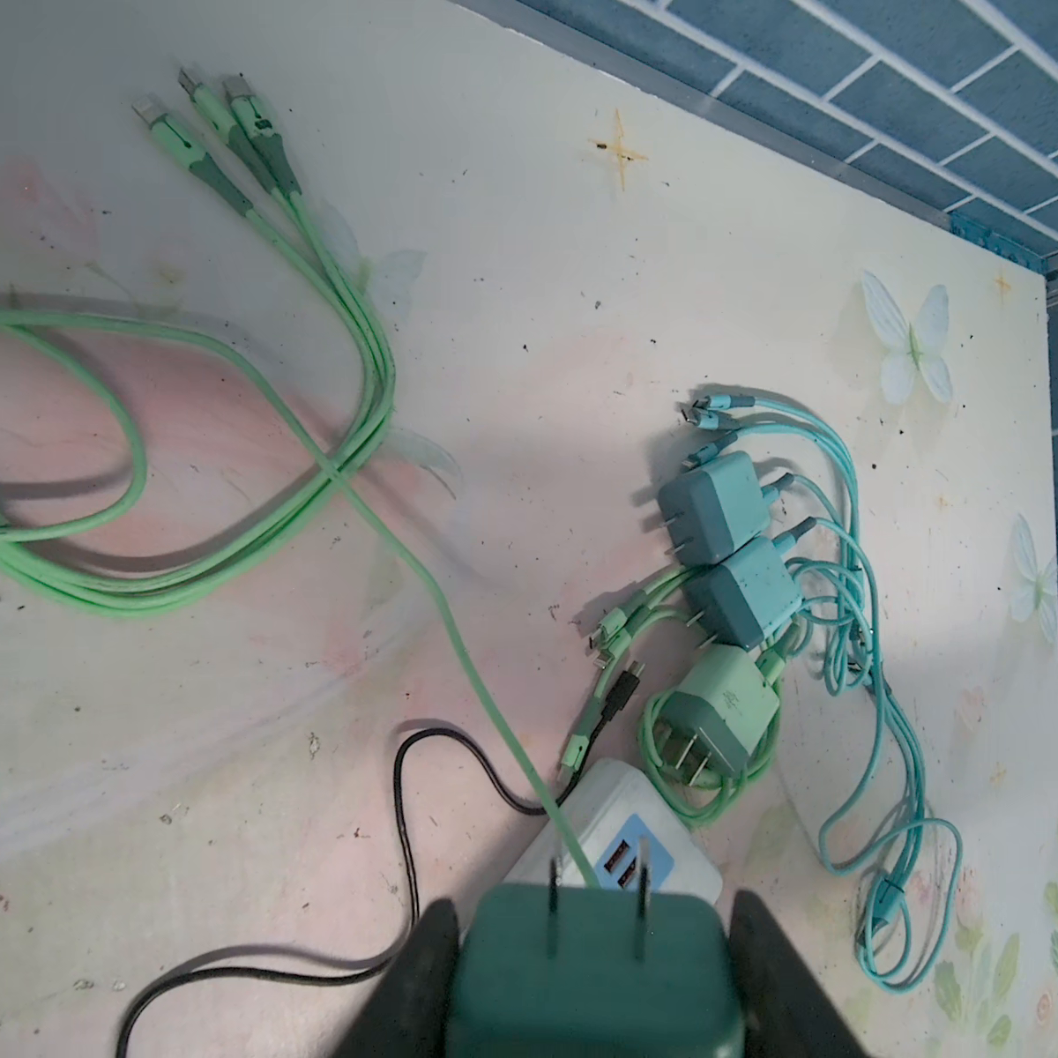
the plug at [713, 504] camera distance (inches): 11.2
object width the plug at [713, 504] (inches): 2.1
